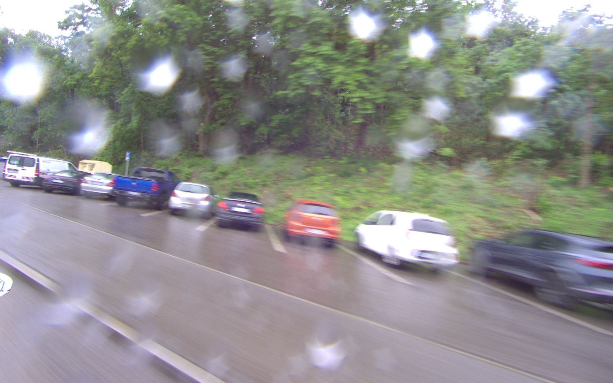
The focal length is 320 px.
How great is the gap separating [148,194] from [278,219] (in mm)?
6155

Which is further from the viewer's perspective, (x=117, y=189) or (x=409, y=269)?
(x=117, y=189)

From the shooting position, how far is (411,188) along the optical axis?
17997mm

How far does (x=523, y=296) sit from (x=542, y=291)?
1.38 ft

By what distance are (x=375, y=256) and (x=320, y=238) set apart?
185 centimetres

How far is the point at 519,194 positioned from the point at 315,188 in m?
10.5

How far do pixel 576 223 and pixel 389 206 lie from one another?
7865 mm

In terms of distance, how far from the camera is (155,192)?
14.4 metres

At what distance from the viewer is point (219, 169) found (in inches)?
929

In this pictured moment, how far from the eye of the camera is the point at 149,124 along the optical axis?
90.7 ft

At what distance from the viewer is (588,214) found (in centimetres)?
1421

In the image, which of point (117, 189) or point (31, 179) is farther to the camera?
point (31, 179)

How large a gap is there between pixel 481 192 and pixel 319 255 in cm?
1151

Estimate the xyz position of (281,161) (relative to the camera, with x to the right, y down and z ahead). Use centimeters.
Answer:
(-195, -273, 2353)

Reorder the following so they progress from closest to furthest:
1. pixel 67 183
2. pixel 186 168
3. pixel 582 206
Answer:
1. pixel 582 206
2. pixel 67 183
3. pixel 186 168

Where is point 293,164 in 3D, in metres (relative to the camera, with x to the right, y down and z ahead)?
(-1.04, -2.44, 22.57)

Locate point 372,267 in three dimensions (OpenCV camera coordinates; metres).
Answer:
(1.97, 1.97, 9.60)

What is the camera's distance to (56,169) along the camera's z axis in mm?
19191

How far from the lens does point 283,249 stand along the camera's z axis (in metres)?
8.89

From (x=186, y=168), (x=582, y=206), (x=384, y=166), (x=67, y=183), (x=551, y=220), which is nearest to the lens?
(x=551, y=220)

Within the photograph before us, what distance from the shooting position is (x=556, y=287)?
6715 millimetres

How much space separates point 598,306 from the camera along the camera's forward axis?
7231 millimetres

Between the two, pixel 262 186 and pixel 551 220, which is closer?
pixel 551 220
